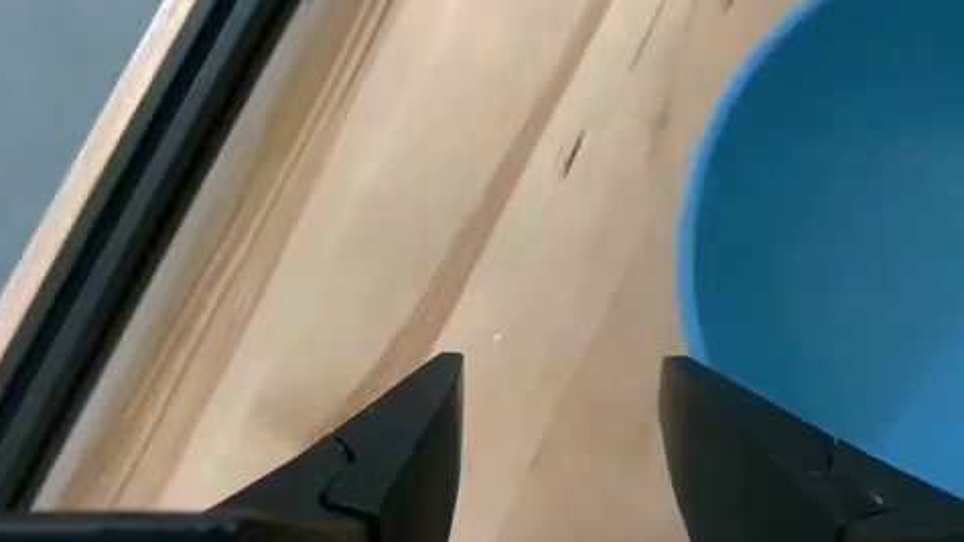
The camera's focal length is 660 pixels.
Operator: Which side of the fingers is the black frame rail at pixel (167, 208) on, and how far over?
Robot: From here, 124 mm to the left.
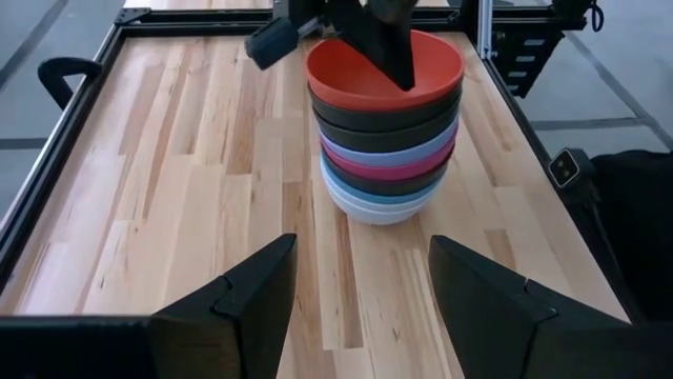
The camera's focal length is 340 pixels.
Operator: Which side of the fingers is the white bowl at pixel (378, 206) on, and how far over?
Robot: From here, 31 mm to the right.
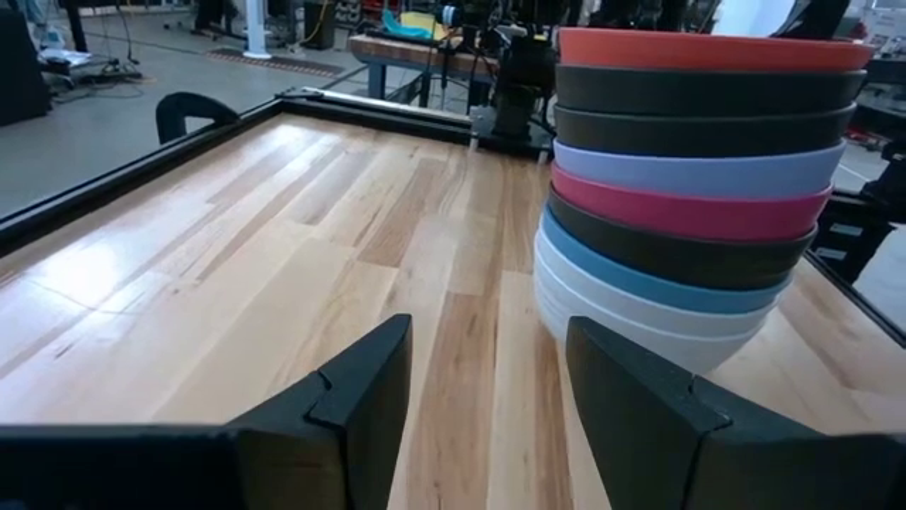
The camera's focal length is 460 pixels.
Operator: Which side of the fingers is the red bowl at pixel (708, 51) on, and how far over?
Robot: From here, 91 mm to the right.
